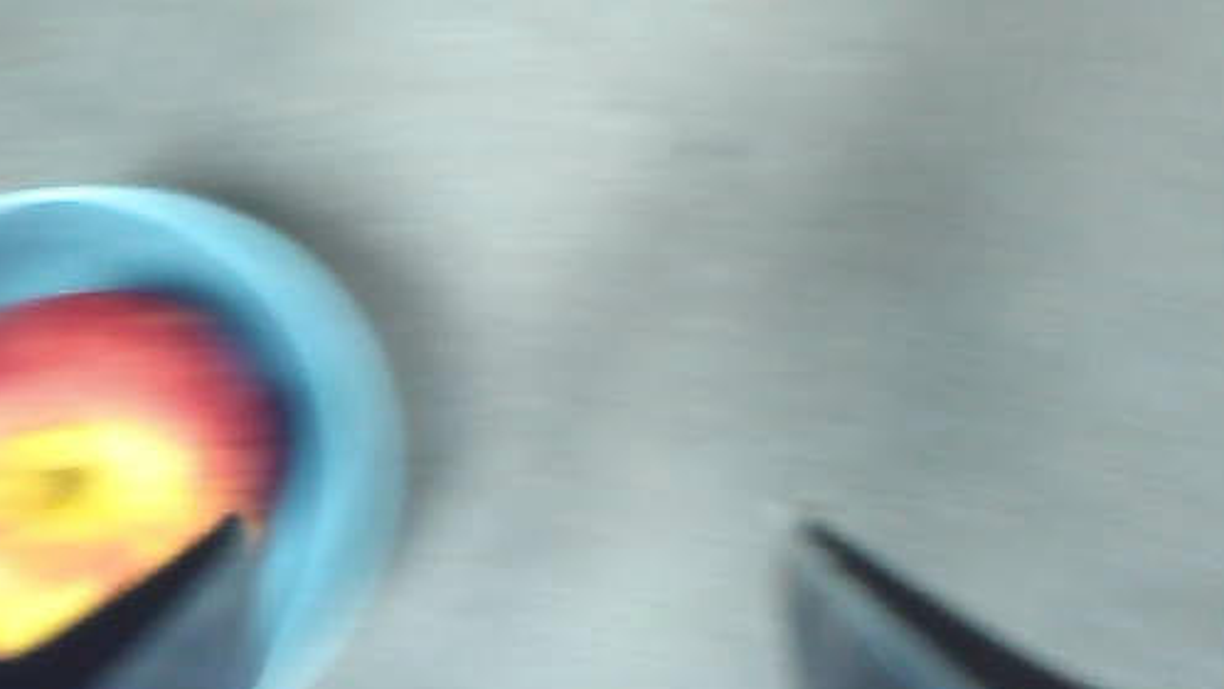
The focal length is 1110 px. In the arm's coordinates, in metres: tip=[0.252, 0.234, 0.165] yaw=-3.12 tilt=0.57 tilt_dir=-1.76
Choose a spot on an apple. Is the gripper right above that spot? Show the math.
Apple: at (60, 471)
Where the gripper would land: (444, 537)
Error right in the picture ~ -0.079 m
Error up in the picture ~ 0.013 m
Picture right, in the arm's axes = (cos(yaw), sin(yaw)) = (cos(-3.12), sin(-3.12)) = (-1.000, -0.022)
Picture up, in the arm's axes = (-sin(yaw), cos(yaw)) = (0.022, -1.000)
Move = error right * picture right + error up * picture up = -0.079 * (-1.000, -0.022) + 0.013 * (0.022, -1.000) = (0.079, -0.011) m
Goal = tip + move = (0.252, 0.234) + (0.079, -0.011) = (0.331, 0.223) m
Distance to move = sqrt(0.079**2 + (-0.011)**2) = 0.080 m
Lined up (within 0.02 m)? 0.080 >= 0.02, so no
